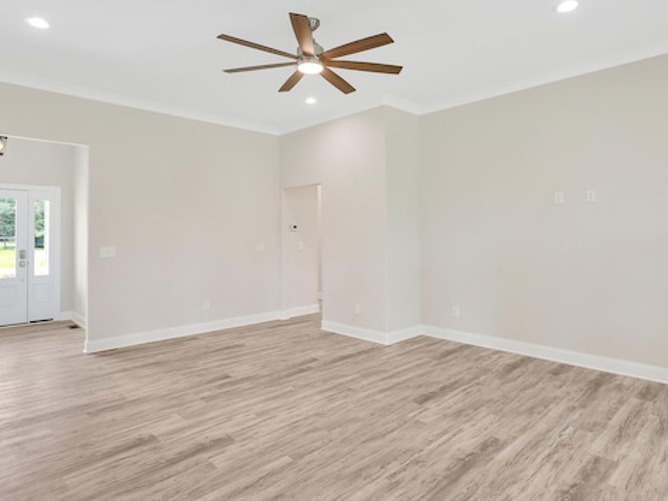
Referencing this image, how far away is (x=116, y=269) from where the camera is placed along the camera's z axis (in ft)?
16.6

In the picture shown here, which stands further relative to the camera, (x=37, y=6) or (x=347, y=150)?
(x=347, y=150)

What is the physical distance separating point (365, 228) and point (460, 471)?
3365 mm

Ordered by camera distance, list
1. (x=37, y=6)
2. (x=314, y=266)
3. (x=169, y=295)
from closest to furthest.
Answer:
(x=37, y=6) → (x=169, y=295) → (x=314, y=266)

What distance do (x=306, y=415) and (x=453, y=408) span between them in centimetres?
115

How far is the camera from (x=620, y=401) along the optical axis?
349 centimetres

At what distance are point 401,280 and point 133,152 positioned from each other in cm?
377

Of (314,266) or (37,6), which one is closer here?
(37,6)

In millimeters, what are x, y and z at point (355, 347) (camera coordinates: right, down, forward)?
(257, 1166, 5106)

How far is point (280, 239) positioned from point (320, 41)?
3664mm

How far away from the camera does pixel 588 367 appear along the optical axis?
4.33 m

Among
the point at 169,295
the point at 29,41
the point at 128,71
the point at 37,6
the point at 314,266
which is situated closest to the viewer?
the point at 37,6

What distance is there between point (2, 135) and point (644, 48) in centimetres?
632

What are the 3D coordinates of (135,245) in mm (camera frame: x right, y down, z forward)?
(-2516, -67, 5193)

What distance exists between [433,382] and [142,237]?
388 cm

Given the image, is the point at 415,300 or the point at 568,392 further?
the point at 415,300

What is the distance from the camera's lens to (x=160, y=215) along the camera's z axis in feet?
17.7

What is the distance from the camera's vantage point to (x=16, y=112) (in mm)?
4260

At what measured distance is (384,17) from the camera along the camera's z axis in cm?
320

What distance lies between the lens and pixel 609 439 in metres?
2.87

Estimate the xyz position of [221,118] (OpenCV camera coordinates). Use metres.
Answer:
(-1.63, -1.91, 5.90)

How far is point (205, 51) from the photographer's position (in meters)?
3.74

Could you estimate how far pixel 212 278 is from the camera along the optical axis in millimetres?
5949
